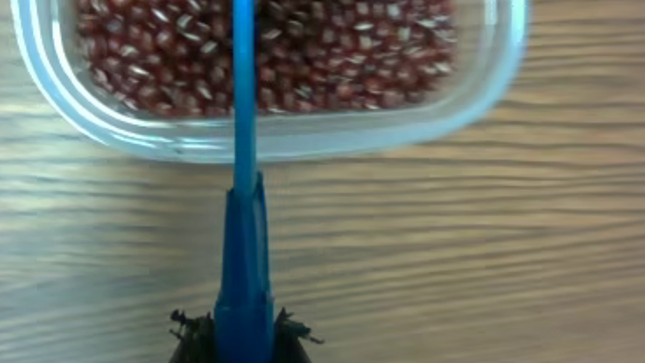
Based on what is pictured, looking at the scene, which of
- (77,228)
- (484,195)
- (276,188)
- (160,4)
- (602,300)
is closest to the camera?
(160,4)

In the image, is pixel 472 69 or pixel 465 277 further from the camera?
pixel 465 277

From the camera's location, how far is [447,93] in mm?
197

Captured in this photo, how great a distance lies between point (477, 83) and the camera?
7.58 inches

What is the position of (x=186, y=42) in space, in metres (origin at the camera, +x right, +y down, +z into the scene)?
(-0.045, -0.046, 0.181)

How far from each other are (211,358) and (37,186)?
174mm

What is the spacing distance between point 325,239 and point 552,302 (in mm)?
123

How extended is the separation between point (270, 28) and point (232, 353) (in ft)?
0.458

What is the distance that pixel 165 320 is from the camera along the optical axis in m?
0.240

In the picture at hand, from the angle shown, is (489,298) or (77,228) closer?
(77,228)

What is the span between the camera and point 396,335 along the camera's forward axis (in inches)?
10.77

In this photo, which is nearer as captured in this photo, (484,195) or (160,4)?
(160,4)

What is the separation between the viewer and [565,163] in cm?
29.1

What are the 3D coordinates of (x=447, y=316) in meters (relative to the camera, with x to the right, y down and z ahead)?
(0.058, 0.063, 0.281)

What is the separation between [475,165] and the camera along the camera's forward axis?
27.6cm

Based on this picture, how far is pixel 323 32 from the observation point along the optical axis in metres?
0.198

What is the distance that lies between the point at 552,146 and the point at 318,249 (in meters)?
0.126

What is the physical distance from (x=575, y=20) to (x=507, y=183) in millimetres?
86

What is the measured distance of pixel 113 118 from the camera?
0.159m

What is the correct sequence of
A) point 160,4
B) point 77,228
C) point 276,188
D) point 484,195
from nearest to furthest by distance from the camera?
1. point 160,4
2. point 77,228
3. point 276,188
4. point 484,195

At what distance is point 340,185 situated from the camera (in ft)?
0.843

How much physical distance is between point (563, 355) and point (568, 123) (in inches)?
4.51

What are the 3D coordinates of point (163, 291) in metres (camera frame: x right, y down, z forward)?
(-0.067, 0.047, 0.238)
